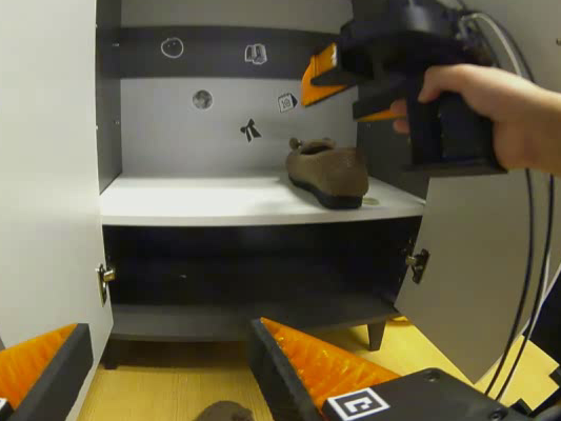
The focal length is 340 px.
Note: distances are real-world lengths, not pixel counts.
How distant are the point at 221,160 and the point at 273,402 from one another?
59.3cm

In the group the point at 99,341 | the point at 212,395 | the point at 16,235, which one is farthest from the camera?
the point at 212,395

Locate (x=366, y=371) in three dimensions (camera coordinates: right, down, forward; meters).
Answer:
(0.036, 0.064, 0.106)

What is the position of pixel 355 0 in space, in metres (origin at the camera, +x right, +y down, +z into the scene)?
(0.202, -0.479, 0.578)

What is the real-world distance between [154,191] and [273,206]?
7.44 inches

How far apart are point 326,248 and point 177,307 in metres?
0.377

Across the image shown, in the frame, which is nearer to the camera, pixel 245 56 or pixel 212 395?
pixel 212 395

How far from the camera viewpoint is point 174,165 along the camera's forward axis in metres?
0.632

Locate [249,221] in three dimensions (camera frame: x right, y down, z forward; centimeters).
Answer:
(-3.8, 1.6, 42.2)

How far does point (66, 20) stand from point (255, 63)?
1.451 ft

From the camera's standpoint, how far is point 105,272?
383 millimetres

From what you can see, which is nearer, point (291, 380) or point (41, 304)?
point (291, 380)

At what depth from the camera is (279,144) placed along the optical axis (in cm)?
67.7

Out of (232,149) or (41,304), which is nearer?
(41,304)

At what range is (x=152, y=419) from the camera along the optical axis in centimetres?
38.3

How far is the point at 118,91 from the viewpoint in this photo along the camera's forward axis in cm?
51.8

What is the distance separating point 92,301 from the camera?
12.89 inches

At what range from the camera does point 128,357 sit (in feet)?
1.660

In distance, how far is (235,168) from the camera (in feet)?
2.195

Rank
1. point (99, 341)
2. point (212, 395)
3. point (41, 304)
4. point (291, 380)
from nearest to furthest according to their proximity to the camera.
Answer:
point (291, 380)
point (41, 304)
point (99, 341)
point (212, 395)

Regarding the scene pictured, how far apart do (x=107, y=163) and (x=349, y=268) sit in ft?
1.673

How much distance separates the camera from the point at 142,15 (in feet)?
1.641

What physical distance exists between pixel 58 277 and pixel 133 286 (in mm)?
328
